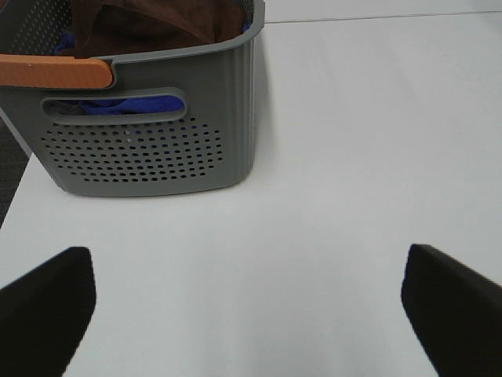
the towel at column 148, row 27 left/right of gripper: Left.
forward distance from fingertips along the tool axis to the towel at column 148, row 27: 0.39 m.
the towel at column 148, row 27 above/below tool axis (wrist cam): Up: 0.07 m.
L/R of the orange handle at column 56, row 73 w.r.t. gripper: Left.
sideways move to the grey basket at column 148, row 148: Left: 0.09 m.
